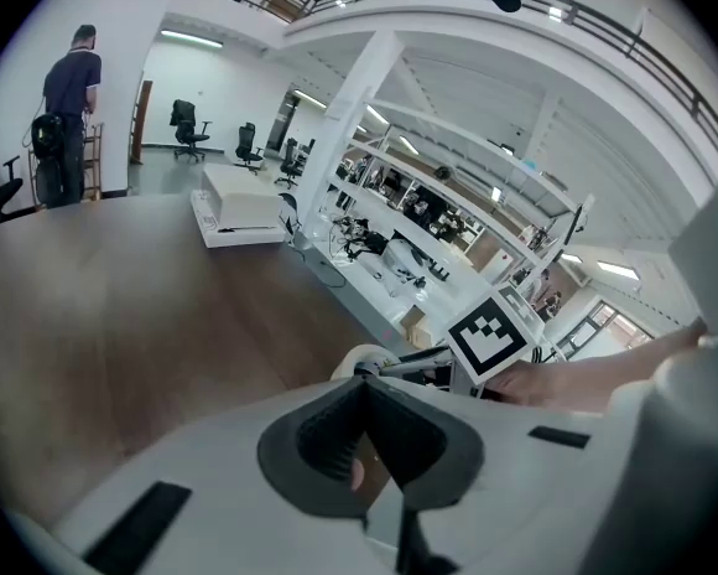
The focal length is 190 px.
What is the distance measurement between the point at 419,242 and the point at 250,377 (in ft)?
4.58

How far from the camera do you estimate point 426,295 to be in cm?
160.8

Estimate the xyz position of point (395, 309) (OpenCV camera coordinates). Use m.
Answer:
(0.411, 0.244, 2.067)

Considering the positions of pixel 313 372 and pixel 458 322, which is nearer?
pixel 458 322

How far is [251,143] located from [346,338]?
526.6cm

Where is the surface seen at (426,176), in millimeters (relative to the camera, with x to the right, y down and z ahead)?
(502, -826, 1221)

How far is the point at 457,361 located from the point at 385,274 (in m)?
1.48

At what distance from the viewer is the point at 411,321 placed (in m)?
1.81

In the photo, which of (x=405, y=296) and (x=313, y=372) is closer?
(x=313, y=372)

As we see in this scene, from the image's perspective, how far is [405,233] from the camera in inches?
56.15

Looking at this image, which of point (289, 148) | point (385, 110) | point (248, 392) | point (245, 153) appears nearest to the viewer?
point (248, 392)

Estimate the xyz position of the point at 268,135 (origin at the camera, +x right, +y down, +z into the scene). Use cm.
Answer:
(-233.1, -386.6, 368.3)

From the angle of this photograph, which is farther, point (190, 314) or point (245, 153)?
point (245, 153)

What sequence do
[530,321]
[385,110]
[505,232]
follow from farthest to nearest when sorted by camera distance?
[385,110] → [505,232] → [530,321]

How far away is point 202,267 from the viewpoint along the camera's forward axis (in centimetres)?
28.1

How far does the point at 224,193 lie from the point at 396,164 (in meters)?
1.42

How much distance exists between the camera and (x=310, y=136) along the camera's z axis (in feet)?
16.86

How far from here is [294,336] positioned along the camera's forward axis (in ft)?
0.92

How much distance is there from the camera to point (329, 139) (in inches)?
60.87

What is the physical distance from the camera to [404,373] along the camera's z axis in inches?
8.63

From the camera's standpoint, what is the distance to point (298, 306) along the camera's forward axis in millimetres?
332

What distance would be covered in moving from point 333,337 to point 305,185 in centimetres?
204.4

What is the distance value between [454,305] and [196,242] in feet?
6.49
